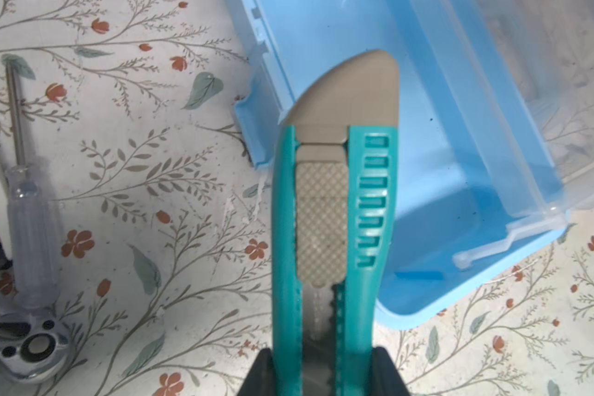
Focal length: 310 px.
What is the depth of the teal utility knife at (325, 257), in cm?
7.8
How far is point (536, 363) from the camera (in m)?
0.248
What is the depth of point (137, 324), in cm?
18.5
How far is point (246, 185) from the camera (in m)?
0.219
